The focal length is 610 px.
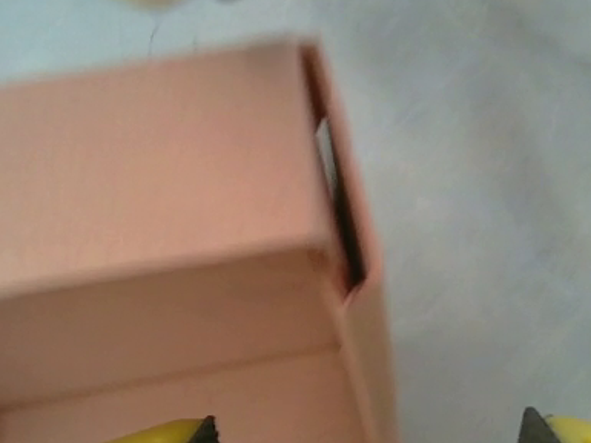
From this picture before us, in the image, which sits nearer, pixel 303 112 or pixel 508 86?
pixel 303 112

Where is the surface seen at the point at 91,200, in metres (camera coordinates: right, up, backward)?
(-0.024, 0.002, -0.073)

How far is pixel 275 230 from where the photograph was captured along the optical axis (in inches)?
2.61

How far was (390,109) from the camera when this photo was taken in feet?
0.678

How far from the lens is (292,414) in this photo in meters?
0.159

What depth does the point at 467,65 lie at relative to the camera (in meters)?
0.212

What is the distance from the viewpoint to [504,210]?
180 millimetres

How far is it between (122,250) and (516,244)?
0.135 m

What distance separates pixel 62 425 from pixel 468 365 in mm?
110

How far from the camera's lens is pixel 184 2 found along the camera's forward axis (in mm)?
250

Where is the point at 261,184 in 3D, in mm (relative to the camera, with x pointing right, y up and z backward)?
(-4, 4, -70)

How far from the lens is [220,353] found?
155mm

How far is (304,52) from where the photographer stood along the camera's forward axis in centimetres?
8.3

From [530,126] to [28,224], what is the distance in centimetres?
16.6

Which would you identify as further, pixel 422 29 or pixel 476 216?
pixel 422 29

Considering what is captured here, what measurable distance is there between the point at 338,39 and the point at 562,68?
83mm

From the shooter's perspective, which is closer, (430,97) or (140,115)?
(140,115)

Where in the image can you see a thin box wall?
(366,360)
